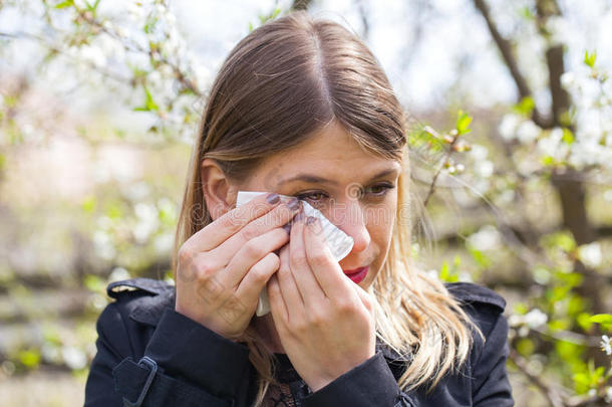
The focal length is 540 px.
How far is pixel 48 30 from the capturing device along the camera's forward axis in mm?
2549

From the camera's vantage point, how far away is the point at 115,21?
2234 millimetres

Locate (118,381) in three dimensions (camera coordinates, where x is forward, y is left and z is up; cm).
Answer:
(153, 53, -50)

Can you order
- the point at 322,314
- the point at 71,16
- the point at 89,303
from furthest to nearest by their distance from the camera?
the point at 89,303, the point at 71,16, the point at 322,314

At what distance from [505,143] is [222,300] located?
2.92 metres

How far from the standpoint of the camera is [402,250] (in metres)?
2.11

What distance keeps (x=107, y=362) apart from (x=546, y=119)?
9.15ft

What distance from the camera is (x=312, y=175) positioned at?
1.56 meters

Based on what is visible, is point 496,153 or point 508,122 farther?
point 496,153

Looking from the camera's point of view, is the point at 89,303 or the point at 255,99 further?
the point at 89,303

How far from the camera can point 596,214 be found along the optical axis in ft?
17.6

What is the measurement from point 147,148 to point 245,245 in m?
2.24

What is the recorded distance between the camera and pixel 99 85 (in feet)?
9.23

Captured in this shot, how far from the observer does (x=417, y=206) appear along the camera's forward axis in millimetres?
2271

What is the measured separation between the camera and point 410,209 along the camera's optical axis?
2234mm

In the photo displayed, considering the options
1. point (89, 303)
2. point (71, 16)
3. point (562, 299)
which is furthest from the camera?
point (89, 303)

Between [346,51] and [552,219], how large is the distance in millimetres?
3810

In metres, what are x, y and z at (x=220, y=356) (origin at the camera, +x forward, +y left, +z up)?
(1.52, 0.24, -0.43)

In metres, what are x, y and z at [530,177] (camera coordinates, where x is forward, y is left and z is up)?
(2.68, -1.11, 0.13)

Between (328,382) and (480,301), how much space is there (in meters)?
0.76

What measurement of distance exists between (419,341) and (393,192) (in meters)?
0.50

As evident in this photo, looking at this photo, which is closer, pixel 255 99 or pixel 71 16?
pixel 255 99

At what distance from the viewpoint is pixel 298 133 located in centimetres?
158
